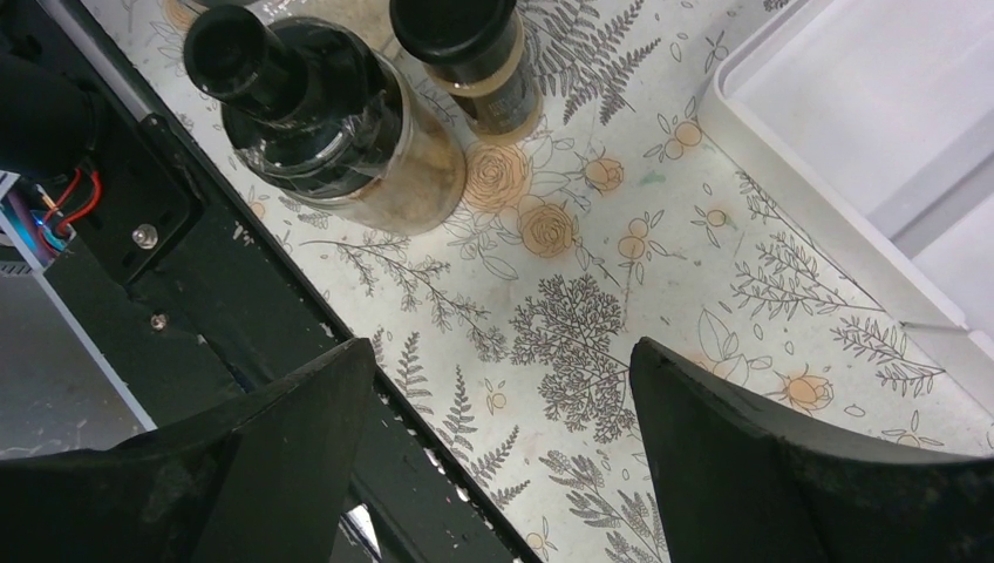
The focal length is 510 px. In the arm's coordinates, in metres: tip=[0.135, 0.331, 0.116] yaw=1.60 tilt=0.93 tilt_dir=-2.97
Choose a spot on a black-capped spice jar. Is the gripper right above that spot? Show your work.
Black-capped spice jar: pixel (461, 35)
Where the gripper would land: (544, 332)
Gap right in the picture ≈ -0.011 m
Gap up in the picture ≈ 0.097 m
Picture right, in the arm's axes = (cos(yaw), sin(yaw)) = (cos(1.60), sin(1.60)) = (-0.029, 1.000)
Picture up, in the arm's axes = (-sin(yaw), cos(yaw)) = (-1.000, -0.029)
Move = gap right × picture right + gap up × picture up = -0.011 × (-0.029, 1.000) + 0.097 × (-1.000, -0.029) = (-0.097, -0.014) m
Target = tip + move = (0.135, 0.331) + (-0.097, -0.014) = (0.038, 0.317) m
Length of the move = √((-0.097)² + (-0.014)²) = 0.098 m
Lined up (within 0.02 m)? 0.098 ≥ 0.02, so no
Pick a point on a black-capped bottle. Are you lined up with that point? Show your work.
Black-capped bottle: pixel (336, 137)
Where the gripper would land: (544, 332)
Gap right in the picture ≈ -0.051 m
Gap up in the picture ≈ 0.067 m
Picture right, in the arm's axes = (cos(yaw), sin(yaw)) = (cos(1.60), sin(1.60)) = (-0.029, 1.000)
Picture up, in the arm's axes = (-sin(yaw), cos(yaw)) = (-1.000, -0.029)
Move = gap right × picture right + gap up × picture up = -0.051 × (-0.029, 1.000) + 0.067 × (-1.000, -0.029) = (-0.066, -0.053) m
Target = tip + move = (0.135, 0.331) + (-0.066, -0.053) = (0.069, 0.278) m
Length of the move = √((-0.066)² + (-0.053)²) = 0.085 m
Lined up (within 0.02 m)? 0.085 ≥ 0.02, so no
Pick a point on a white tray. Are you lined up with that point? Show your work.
White tray: pixel (846, 112)
Where the gripper would land: (544, 332)
Gap right in the picture ≈ 0.141 m
Gap up in the picture ≈ 0.100 m
Picture right, in the arm's axes = (cos(yaw), sin(yaw)) = (cos(1.60), sin(1.60)) = (-0.029, 1.000)
Picture up, in the arm's axes = (-sin(yaw), cos(yaw)) = (-1.000, -0.029)
Move = gap right × picture right + gap up × picture up = 0.141 × (-0.029, 1.000) + 0.100 × (-1.000, -0.029) = (-0.104, 0.138) m
Target = tip + move = (0.135, 0.331) + (-0.104, 0.138) = (0.031, 0.469) m
Length of the move = √((-0.104)² + 0.138²) = 0.173 m
Lined up (within 0.02 m)? 0.173 ≥ 0.02, so no
